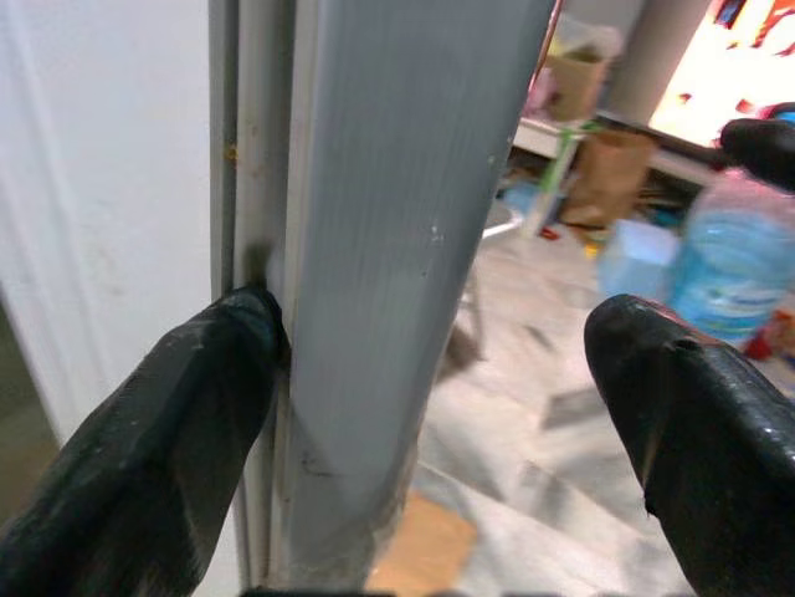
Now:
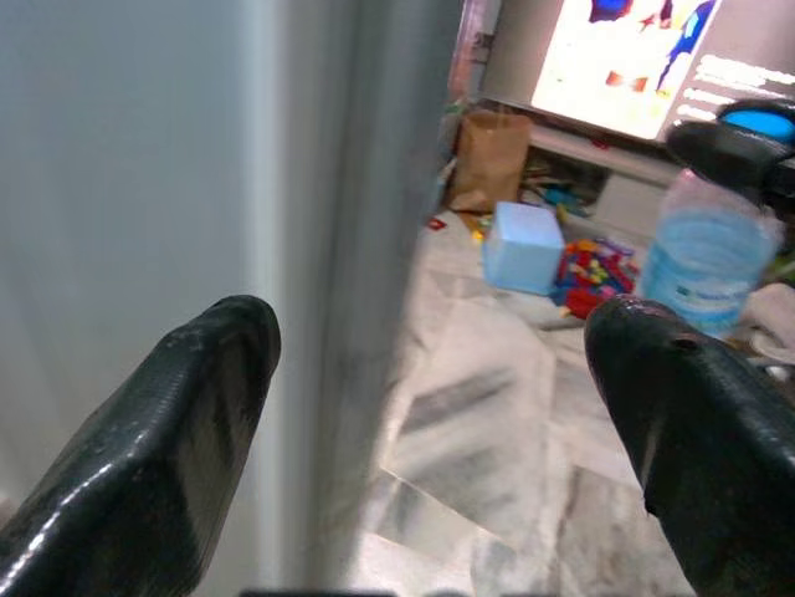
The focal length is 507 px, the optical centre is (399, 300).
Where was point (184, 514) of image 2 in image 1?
on the gripper
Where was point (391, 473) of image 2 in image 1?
[536, 464]
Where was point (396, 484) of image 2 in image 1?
[543, 475]
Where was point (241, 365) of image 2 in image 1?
on the gripper
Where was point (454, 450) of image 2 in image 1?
[593, 451]
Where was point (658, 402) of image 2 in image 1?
on the gripper
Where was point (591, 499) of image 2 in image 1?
hidden
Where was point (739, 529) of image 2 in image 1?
on the gripper
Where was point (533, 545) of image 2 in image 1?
hidden
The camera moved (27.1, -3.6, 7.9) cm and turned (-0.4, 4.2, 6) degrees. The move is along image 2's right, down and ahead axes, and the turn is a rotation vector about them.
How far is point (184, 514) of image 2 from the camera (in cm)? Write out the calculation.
Same point in image 1: it moves with the camera, so can't triangulate
Estimated depth: about 6.5 cm
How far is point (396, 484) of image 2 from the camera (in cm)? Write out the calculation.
Same point in image 1: (543, 475)
Lens distortion: small
Corrected for the turn = (543, 475) rotated by (0.4, -4.2, -6) degrees = (520, 454)
Shift in x = 520 - 396 = 124 px
Pixels from centre = 520 - 399 = 121 px
Depth = (focal length * move right - pixels from centre * move ahead) / shift = (507 * 27.1 - 121 * 7.9) / 124 = (13739.7 - 955.9) / 124 = 12783.8 / 124 = 103.1 cm
